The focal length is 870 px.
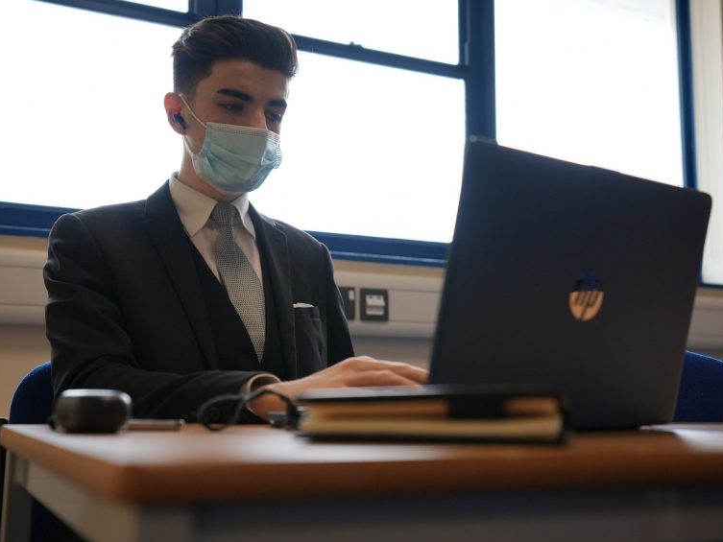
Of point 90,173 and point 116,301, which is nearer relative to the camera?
point 116,301

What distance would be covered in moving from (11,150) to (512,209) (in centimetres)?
196

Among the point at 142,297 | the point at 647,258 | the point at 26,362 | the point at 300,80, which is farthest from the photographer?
the point at 300,80

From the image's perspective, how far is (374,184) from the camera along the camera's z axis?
296 cm

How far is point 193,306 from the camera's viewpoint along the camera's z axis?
1.66 meters

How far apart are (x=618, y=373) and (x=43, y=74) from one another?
80.6 inches

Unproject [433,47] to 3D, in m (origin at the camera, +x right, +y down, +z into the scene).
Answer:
(0.26, -0.81, 3.14)

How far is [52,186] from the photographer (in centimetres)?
245

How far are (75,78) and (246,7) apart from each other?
0.62 meters

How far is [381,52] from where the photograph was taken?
3.00 m

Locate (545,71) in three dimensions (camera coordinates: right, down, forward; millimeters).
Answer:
(711, -770, 3366)

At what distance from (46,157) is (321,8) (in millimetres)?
1079

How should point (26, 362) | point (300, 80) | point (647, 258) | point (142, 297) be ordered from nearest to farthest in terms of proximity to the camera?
point (647, 258)
point (142, 297)
point (26, 362)
point (300, 80)

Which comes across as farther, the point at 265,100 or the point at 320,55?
the point at 320,55

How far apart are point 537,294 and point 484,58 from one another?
2480 millimetres

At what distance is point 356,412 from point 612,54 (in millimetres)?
3124

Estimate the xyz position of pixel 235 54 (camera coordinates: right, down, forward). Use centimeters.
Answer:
(-27, -47, 189)

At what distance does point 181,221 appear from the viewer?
6.02 feet

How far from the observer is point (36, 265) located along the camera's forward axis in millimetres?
2201

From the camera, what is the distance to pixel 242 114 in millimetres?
1921

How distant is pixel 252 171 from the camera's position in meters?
1.91

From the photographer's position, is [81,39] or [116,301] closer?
[116,301]

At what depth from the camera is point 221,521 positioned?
1.78ft
